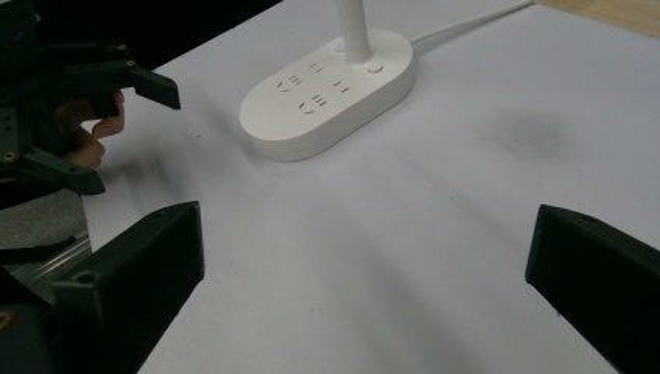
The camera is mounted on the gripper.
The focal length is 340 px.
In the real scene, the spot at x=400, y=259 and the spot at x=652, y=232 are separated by one hundred fifty millimetres, point to point.
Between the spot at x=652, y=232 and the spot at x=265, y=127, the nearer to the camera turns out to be the spot at x=652, y=232.
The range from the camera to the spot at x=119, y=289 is sixty-two millimetres.
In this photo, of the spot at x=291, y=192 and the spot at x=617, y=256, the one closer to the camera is the spot at x=617, y=256.
